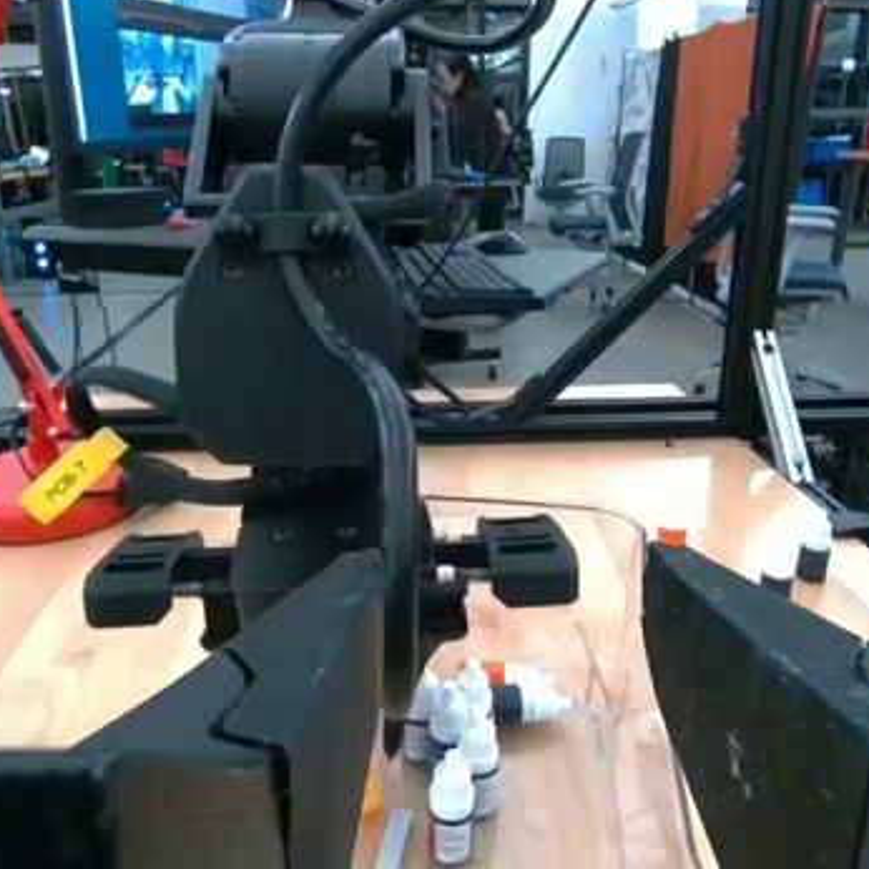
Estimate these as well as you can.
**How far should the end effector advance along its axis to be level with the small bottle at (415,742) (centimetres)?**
Around 21 centimetres forward.

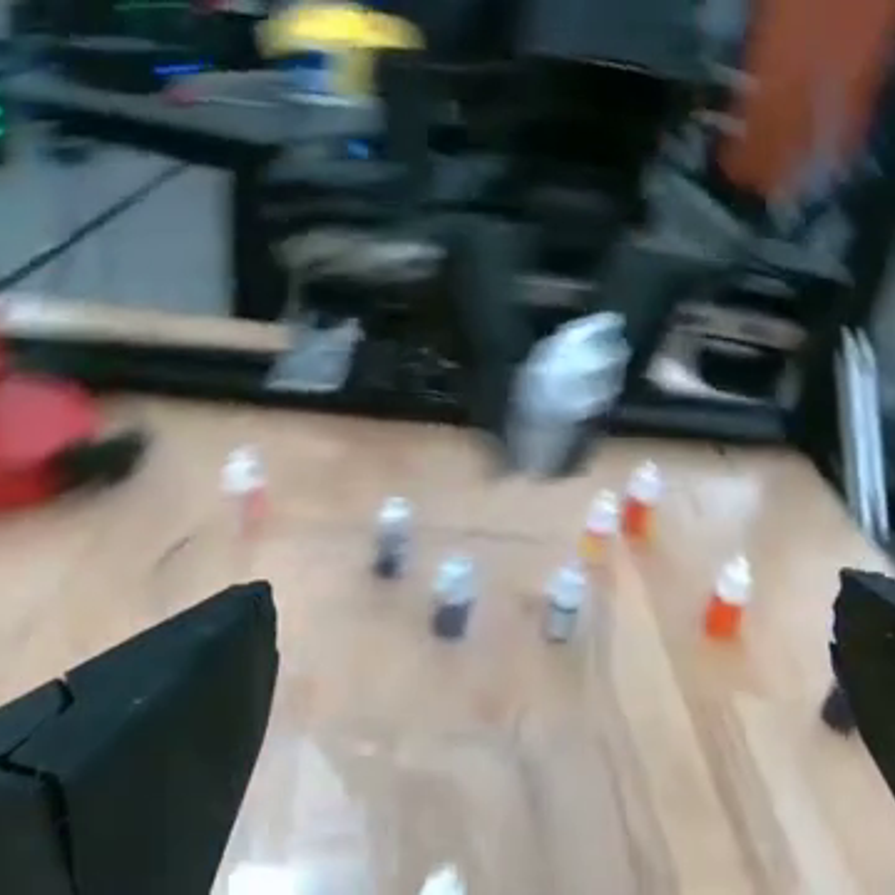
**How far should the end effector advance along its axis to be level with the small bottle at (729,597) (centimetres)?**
Around 30 centimetres forward.

